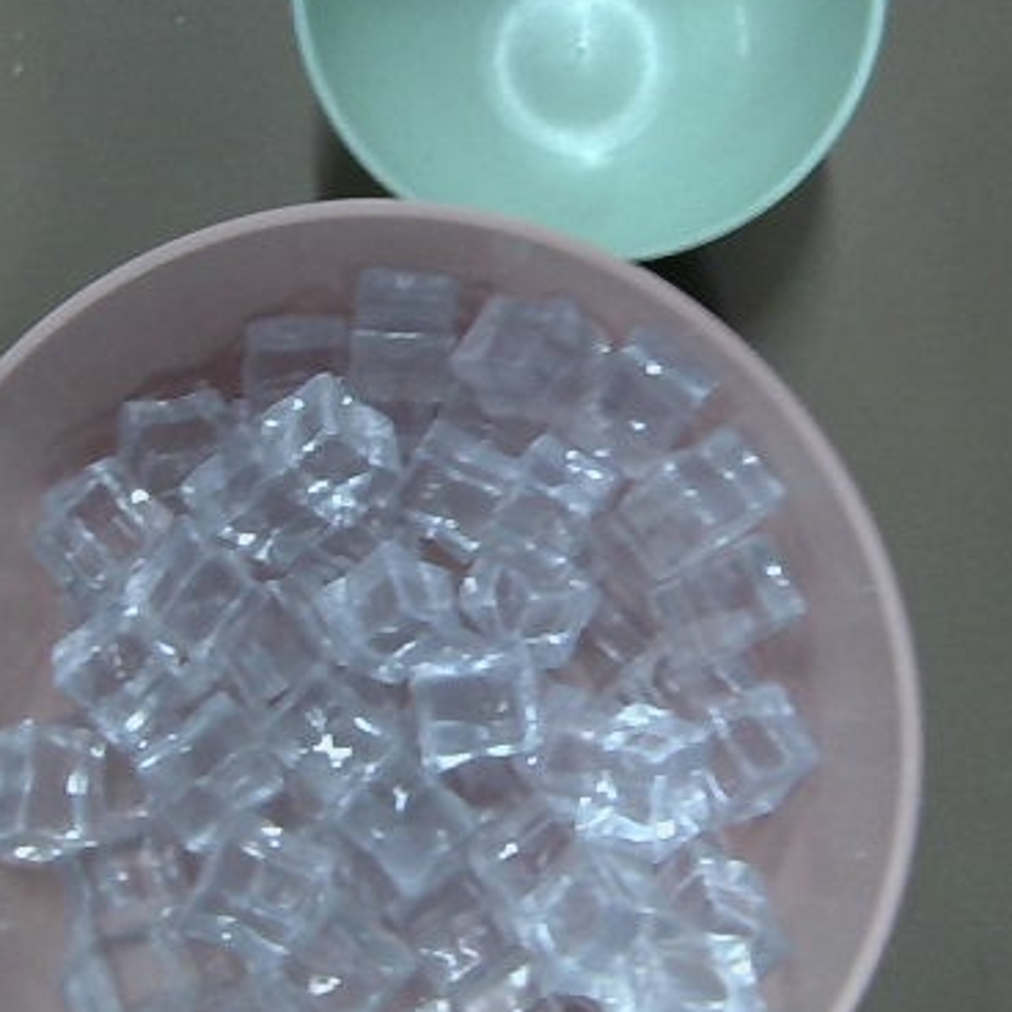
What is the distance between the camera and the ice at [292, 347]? 28.7 cm.
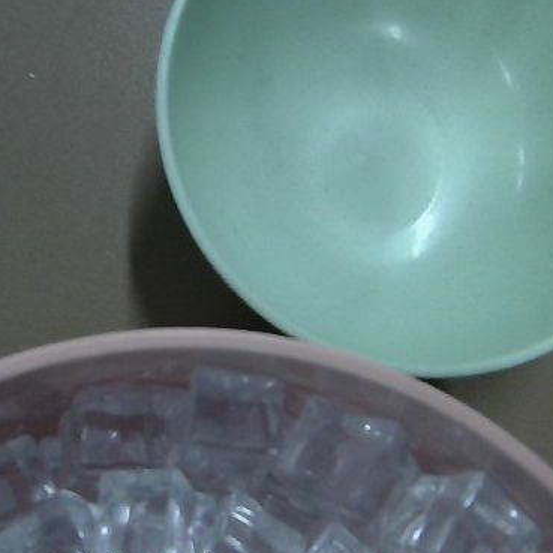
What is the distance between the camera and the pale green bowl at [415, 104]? 22.6 cm.
